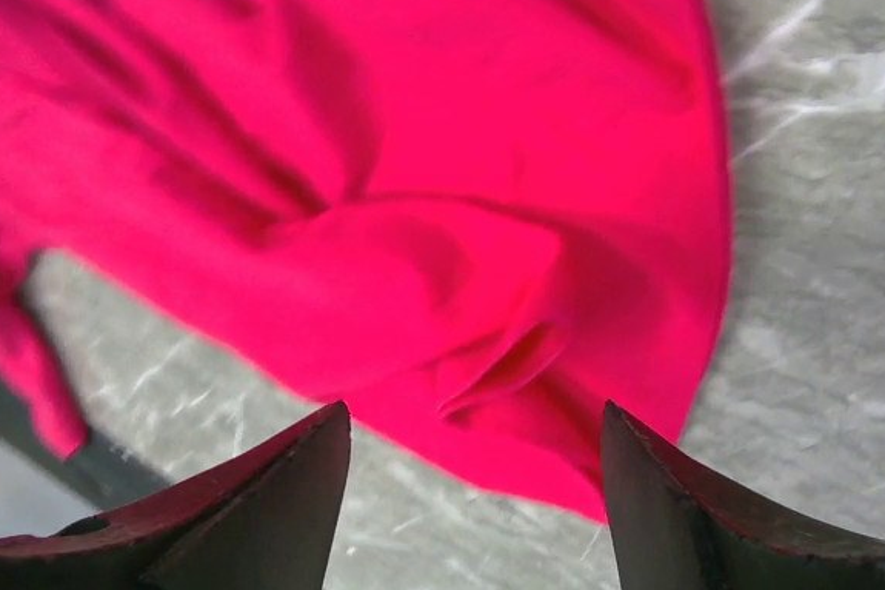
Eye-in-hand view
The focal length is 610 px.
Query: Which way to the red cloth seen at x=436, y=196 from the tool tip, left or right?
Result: Left, no doubt.
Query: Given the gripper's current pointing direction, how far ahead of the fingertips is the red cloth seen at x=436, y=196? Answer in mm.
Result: 89 millimetres.
